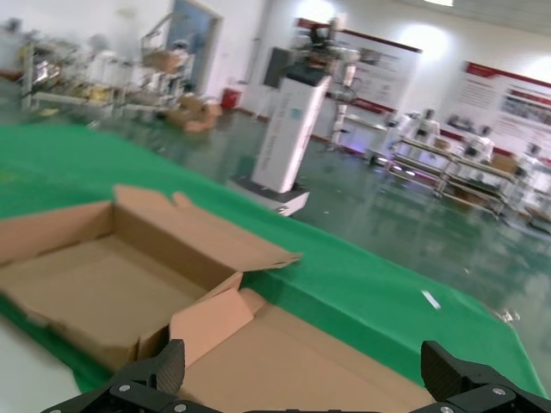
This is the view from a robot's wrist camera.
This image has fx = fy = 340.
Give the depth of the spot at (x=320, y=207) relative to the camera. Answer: 3.402 m.
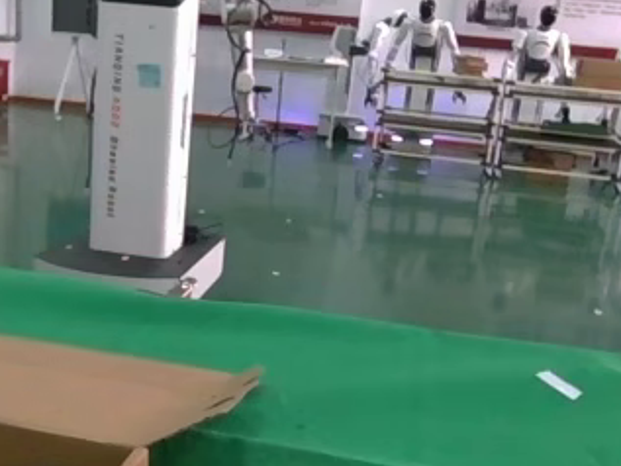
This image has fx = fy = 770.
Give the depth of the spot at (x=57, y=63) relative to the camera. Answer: 6.787 m.
